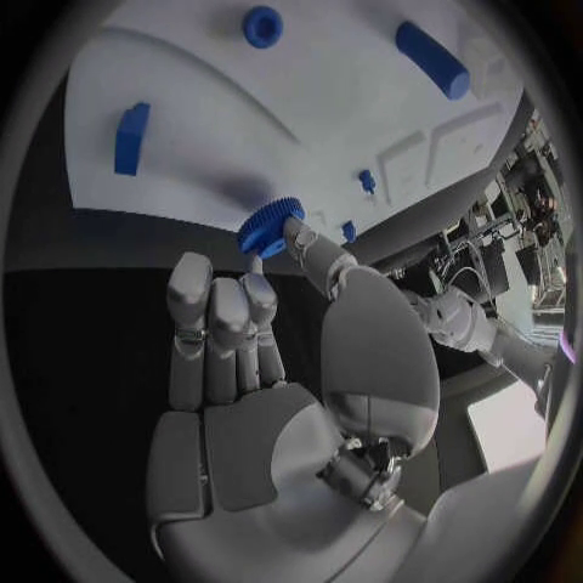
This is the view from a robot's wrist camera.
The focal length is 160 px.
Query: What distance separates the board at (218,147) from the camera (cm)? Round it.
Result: roughly 9 cm
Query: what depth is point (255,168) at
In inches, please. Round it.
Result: roughly 5 in
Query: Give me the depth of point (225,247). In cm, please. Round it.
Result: roughly 22 cm
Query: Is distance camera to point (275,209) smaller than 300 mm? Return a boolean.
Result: true
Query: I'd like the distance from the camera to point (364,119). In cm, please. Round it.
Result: roughly 9 cm
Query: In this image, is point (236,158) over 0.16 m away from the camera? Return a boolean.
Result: false
